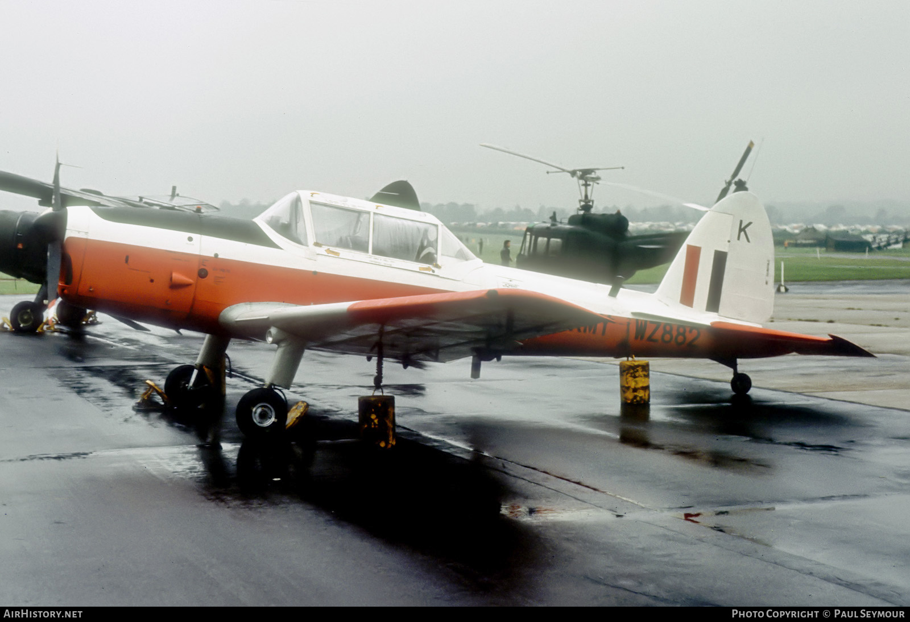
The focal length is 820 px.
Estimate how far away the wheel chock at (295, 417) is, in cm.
821.1
